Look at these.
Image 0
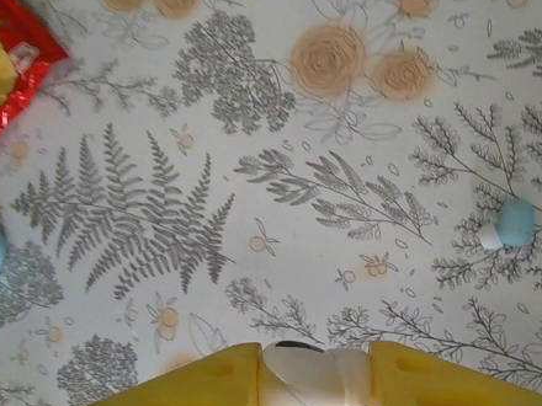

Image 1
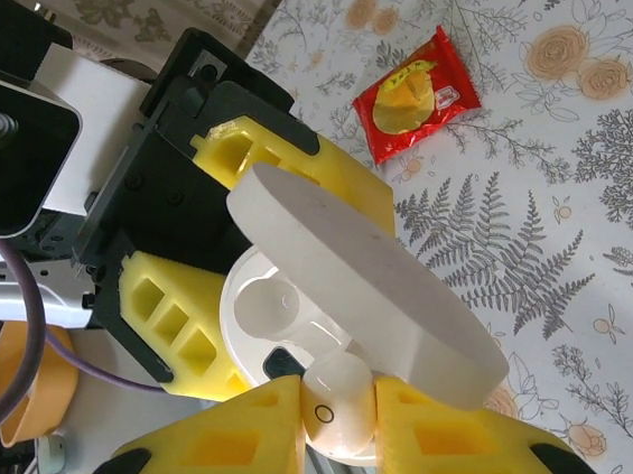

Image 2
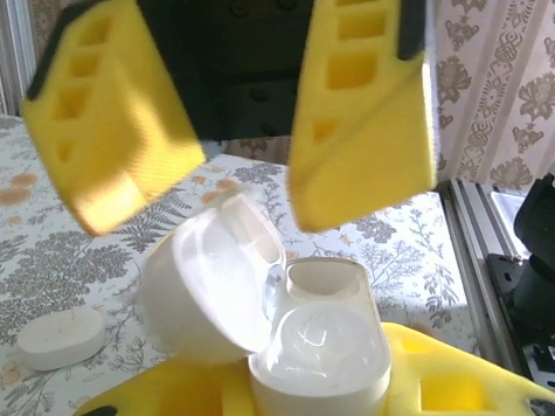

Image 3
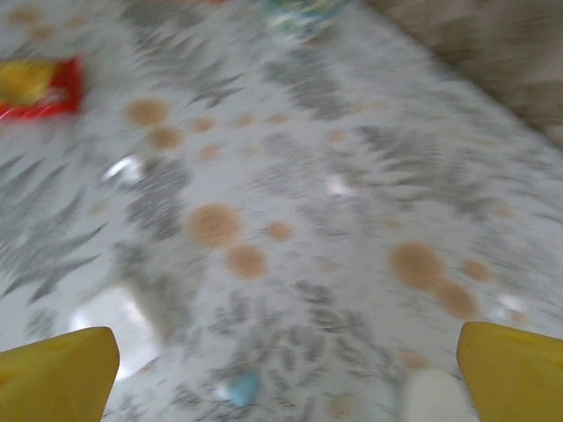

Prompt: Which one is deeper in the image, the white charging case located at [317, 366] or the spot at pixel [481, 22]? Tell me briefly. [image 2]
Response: Farther: the spot at pixel [481, 22]

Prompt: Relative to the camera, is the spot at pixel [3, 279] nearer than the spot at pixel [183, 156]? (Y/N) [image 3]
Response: Y

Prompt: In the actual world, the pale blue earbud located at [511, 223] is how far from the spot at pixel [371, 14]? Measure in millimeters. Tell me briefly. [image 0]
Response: Estimated: 128 mm.

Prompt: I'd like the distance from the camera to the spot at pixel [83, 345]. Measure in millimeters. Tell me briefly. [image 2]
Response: Around 360 mm.

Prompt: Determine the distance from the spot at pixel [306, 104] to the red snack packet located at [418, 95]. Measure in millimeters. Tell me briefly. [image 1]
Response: 155 mm or so.

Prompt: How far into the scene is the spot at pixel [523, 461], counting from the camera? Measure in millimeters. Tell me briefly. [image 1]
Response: Roughly 58 mm.

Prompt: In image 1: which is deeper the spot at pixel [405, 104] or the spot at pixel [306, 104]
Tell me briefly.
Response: It would be the spot at pixel [306, 104].

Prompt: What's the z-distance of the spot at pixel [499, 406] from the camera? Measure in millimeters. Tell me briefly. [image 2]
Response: Close to 60 mm.

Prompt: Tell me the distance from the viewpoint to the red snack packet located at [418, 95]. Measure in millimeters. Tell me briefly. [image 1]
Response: I'd estimate 355 mm.

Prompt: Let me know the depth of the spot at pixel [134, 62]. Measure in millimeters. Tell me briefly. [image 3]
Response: The depth is 378 mm.

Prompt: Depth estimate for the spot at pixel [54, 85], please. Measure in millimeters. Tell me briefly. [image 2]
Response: Depth: 117 mm.

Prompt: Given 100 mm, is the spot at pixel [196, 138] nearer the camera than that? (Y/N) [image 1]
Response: N

